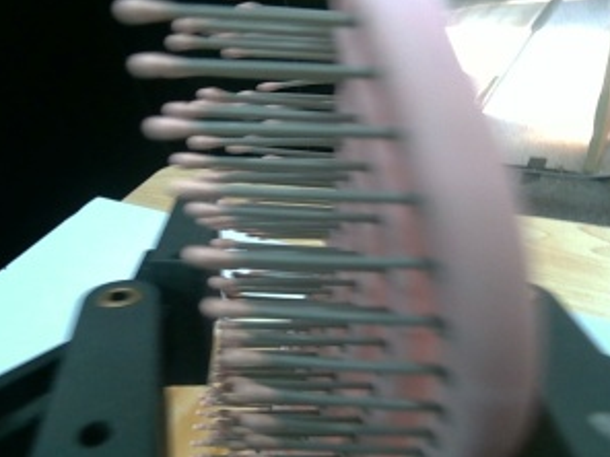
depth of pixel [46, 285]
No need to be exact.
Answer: 38 cm
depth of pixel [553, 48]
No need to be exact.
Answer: 214 cm
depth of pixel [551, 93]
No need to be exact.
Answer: 184 cm
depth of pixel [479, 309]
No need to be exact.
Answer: 5 cm
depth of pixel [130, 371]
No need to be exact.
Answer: 6 cm
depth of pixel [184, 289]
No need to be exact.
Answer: 9 cm
